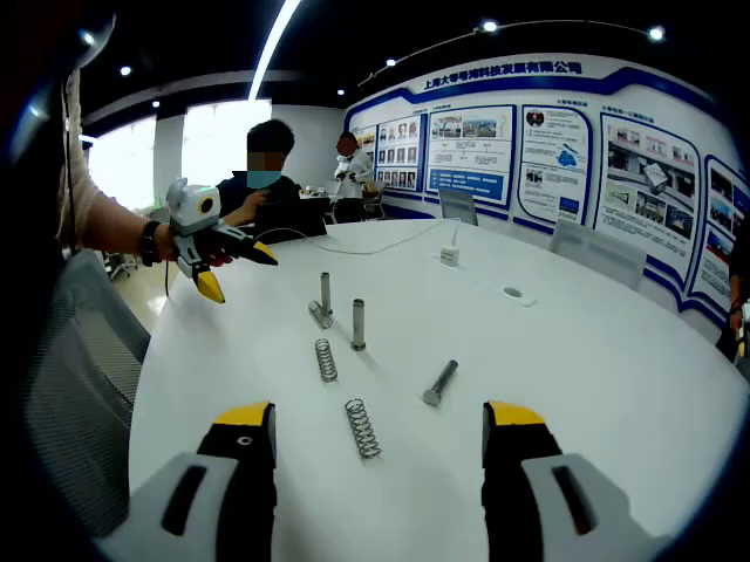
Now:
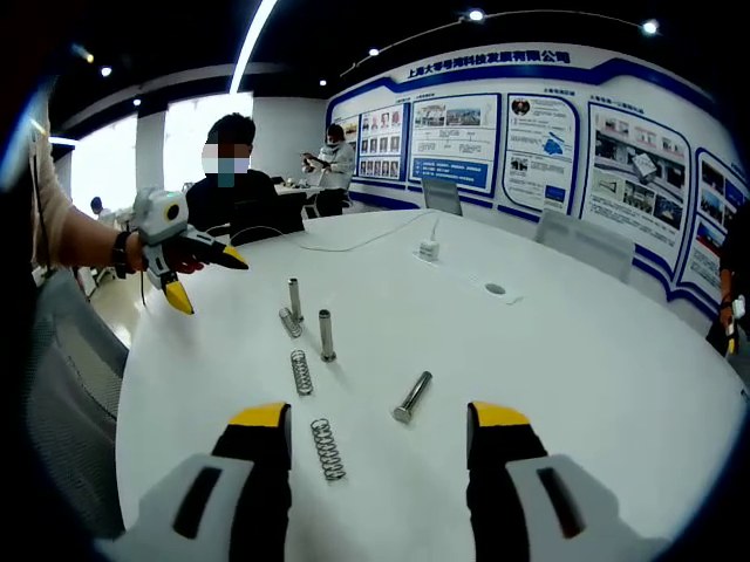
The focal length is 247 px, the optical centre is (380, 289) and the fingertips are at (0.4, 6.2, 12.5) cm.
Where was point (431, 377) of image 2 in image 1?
[457, 366]
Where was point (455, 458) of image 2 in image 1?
[472, 454]
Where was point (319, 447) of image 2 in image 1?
[353, 427]
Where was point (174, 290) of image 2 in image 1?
[205, 279]
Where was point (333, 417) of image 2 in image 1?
[364, 399]
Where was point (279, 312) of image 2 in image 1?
[308, 305]
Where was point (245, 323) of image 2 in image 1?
[273, 315]
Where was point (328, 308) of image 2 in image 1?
[361, 298]
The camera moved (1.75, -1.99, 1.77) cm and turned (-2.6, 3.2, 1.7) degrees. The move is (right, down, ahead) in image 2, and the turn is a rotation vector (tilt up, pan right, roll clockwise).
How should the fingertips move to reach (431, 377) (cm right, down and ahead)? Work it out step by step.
In image 1: (457, 366)
Lens distortion: small
Corrected for the turn = (457, 366) rotated by (2.6, -3.2, -1.7) degrees = (443, 351)
Parallax in y = 351 − 377 = -26 px
Pixels from centre = 351 − 289 = 62 px
Depth = (focal length × move down − pixels from centre × move ahead) / parallax = (247 × (-1.99) − 62 × 1.77) / (-26) = (-491.53 − 109.74) / (-26) = -601.27 / (-26) = 23.1 cm
Right of the camera ≈ 5.2 cm
Down from the camera ≈ 8.8 cm
From the fingertips = (right, down, depth) − fingertips = (5.2, 8.8, 23.1) − (0.4, 6.2, 12.5) = (4.8, 2.6, 10.6) cm
Would the fingertips close on that exact spot? no
